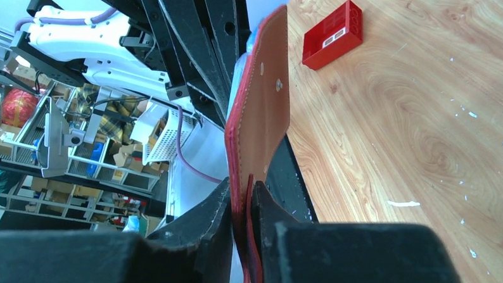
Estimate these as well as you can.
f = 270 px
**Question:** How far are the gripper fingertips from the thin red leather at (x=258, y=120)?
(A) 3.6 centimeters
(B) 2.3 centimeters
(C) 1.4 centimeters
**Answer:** A

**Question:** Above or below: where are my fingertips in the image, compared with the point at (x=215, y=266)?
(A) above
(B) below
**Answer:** A

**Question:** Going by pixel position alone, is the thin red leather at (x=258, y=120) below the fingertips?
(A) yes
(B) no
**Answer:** B

